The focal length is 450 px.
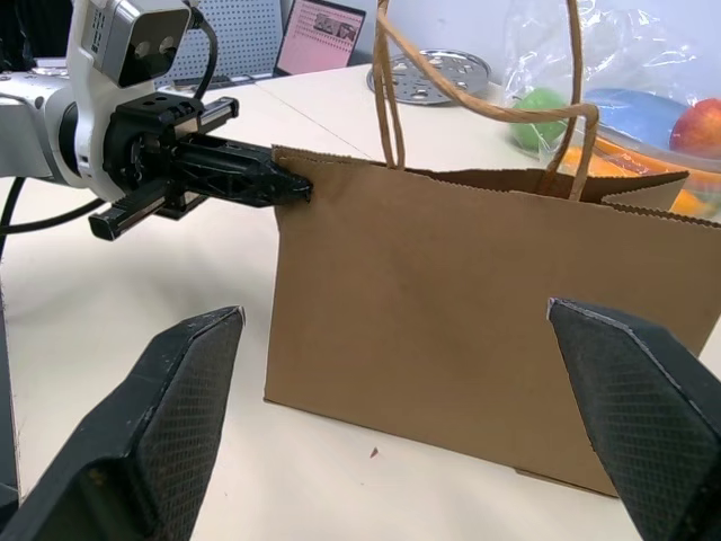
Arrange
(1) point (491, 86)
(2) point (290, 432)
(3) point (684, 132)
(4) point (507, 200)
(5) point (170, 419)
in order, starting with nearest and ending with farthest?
1. (5) point (170, 419)
2. (4) point (507, 200)
3. (2) point (290, 432)
4. (3) point (684, 132)
5. (1) point (491, 86)

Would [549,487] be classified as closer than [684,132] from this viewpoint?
Yes

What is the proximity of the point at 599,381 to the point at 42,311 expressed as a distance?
387mm

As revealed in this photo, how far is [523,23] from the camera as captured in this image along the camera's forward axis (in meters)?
0.580

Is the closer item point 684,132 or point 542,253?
point 542,253

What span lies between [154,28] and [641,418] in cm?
23.2

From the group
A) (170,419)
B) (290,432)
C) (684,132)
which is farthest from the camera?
(684,132)

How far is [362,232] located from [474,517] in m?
0.162

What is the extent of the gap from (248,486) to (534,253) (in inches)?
7.80

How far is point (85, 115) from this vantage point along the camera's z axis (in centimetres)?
21.3

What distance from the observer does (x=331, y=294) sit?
0.790ft

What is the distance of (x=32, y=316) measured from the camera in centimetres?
33.8

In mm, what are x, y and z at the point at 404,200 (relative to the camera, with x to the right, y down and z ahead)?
(24, -33, 210)

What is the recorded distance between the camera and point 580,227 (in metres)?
0.191

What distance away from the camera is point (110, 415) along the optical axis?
0.061m

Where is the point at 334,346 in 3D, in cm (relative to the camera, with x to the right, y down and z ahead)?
(-1.1, 4.4, 25.5)

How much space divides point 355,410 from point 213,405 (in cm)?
19.8

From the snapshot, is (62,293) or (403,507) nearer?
(403,507)

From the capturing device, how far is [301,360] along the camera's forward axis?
0.869 ft

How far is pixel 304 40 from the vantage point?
3.396 feet

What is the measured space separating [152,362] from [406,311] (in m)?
0.173

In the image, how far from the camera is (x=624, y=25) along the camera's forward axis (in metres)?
0.551

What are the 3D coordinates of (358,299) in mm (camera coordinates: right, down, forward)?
(3, 15, 237)
